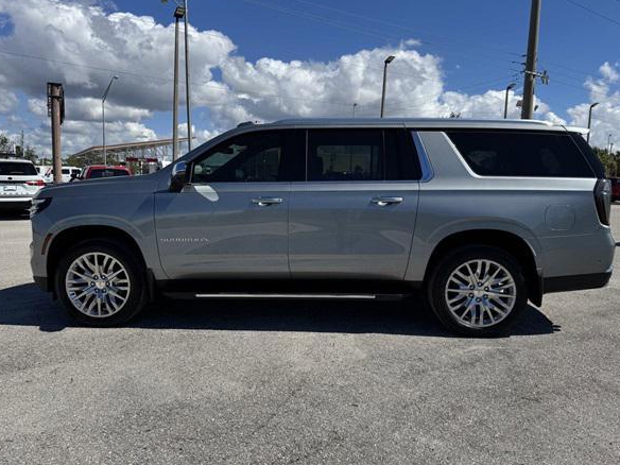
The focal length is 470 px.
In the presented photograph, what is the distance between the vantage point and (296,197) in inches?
167

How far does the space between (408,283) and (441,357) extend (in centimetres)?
74

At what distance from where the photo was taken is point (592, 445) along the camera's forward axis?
266 cm

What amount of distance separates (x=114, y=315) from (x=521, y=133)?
4173 mm

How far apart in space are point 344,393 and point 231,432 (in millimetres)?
846

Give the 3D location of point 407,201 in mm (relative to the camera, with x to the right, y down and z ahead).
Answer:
(869, -280, 4178)

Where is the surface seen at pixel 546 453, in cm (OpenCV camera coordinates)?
(130, 122, 258)

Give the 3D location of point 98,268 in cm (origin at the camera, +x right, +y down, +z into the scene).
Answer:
(-199, 33, 441)

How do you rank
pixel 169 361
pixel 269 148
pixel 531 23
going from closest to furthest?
1. pixel 169 361
2. pixel 269 148
3. pixel 531 23

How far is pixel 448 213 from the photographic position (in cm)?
415

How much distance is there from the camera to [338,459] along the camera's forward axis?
2.51 meters

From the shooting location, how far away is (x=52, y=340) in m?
4.16

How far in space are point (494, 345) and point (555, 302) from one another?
194cm

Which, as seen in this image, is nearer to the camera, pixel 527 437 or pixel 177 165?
pixel 527 437

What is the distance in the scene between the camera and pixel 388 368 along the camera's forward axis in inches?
142

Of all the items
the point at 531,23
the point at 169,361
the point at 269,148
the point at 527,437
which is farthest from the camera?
the point at 531,23

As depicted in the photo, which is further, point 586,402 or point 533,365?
point 533,365

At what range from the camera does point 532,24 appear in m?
13.8

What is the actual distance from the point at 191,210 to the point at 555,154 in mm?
3361

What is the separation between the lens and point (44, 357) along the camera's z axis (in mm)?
3776

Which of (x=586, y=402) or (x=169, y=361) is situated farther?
(x=169, y=361)

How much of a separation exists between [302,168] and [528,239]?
7.01ft

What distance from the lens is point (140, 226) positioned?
4324 millimetres
